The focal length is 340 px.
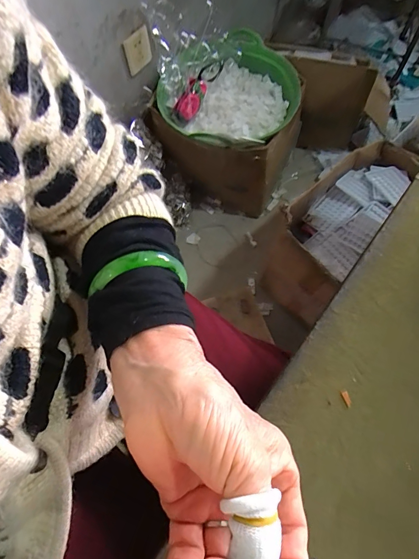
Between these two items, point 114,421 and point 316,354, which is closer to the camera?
point 316,354

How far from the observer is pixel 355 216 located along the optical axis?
83.0 centimetres

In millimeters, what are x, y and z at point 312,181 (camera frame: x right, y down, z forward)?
(356, -340, 1187)

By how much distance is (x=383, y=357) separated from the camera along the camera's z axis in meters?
0.273

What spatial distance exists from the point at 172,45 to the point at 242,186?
408 mm

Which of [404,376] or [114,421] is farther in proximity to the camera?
[114,421]

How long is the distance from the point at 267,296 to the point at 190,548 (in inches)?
34.53

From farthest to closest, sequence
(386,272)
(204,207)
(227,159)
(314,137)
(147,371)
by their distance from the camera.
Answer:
(314,137), (204,207), (227,159), (386,272), (147,371)

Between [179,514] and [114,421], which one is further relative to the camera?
[114,421]

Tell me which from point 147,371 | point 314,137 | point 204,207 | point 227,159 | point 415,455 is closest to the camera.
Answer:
point 147,371

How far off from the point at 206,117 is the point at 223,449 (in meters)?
0.949

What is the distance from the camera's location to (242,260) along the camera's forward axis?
44.17 inches

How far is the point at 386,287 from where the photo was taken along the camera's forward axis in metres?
0.297

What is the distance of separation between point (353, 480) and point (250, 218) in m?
0.979

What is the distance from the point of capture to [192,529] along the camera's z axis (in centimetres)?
18.8

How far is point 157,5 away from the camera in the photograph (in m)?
0.847

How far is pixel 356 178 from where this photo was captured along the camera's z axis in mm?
896

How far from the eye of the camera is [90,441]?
284 mm

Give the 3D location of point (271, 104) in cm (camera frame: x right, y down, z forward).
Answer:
(17.5, -49.2, 96.5)

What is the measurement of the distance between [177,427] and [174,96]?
1009 mm

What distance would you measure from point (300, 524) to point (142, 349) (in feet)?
0.422

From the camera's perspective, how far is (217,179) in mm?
1027

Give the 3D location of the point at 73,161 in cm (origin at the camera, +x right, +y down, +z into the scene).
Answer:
(-9.3, -8.0, 23.5)
